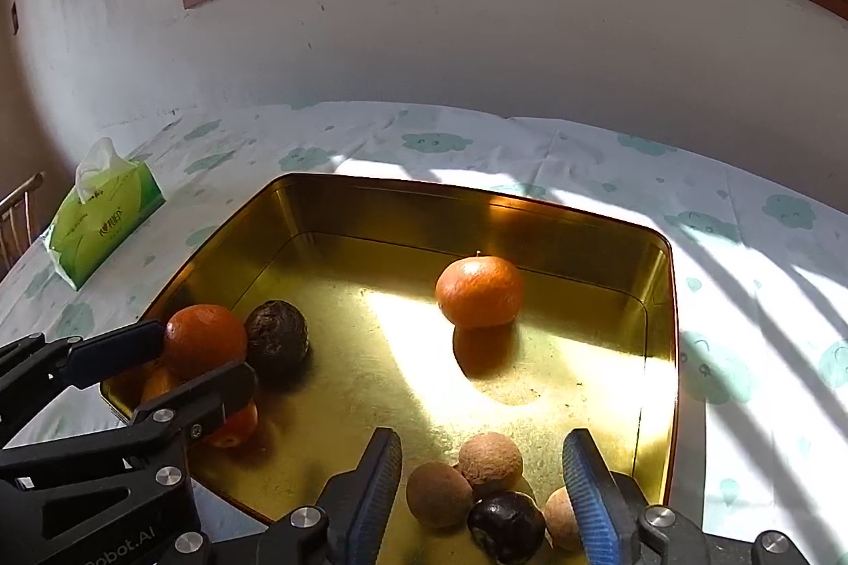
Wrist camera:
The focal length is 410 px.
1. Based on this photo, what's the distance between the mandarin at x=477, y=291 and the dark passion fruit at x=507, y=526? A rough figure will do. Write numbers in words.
Four inches
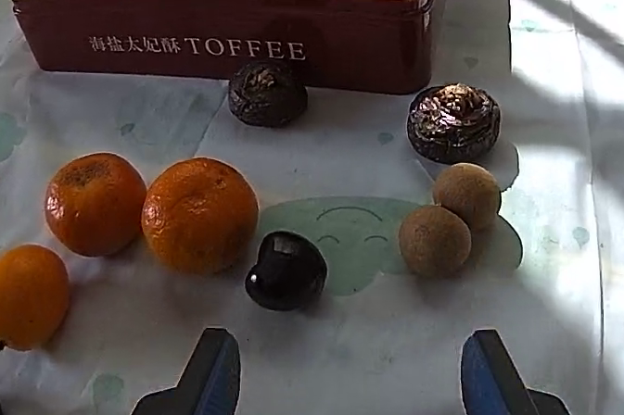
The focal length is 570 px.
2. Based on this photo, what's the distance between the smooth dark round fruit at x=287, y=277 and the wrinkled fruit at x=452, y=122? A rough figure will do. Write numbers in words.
Four inches
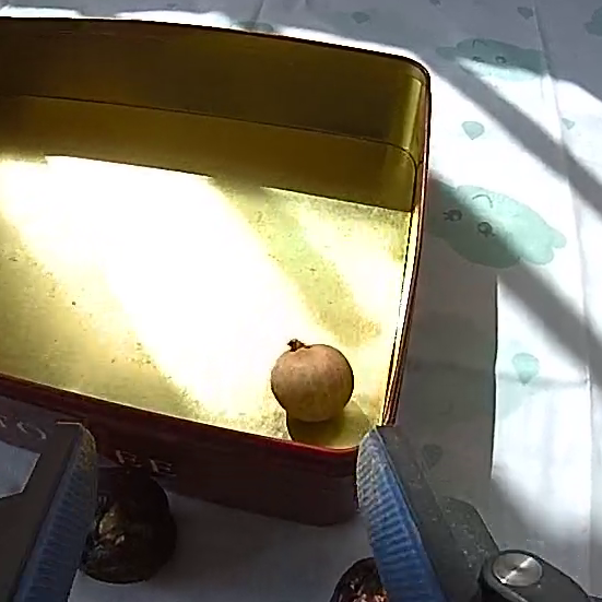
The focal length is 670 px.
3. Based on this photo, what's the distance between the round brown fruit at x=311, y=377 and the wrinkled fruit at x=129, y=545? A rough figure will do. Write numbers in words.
Three inches
